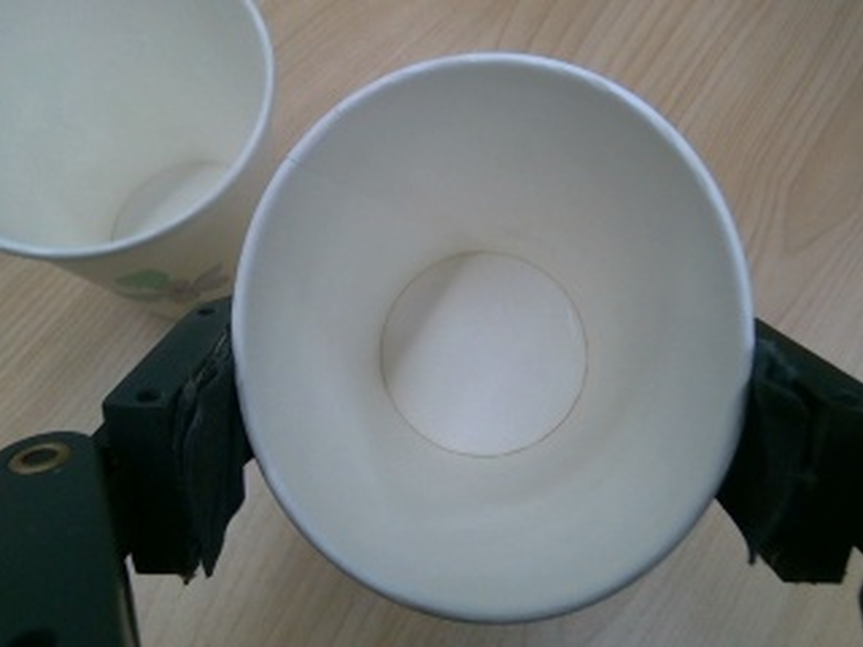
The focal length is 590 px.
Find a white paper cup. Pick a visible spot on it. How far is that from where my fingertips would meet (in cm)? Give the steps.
Where the fingertips would meet: pixel (454, 334), depth ≈ 11.2 cm
White paper cup: pixel (492, 335), depth ≈ 13.2 cm
Ahead = object depth - fingertip depth = 13.2 - 11.2 = 2.0 cm
Right of the fingertips ≈ 1.0 cm
Down from the fingertips ≈ 0.1 cm
Distance = √(ahead² + right² + down²) = √(2.0² + 1.0² + 0.1²) = 2.2 cm
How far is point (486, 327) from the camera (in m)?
0.132
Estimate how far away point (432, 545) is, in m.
0.085
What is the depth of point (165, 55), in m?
0.146
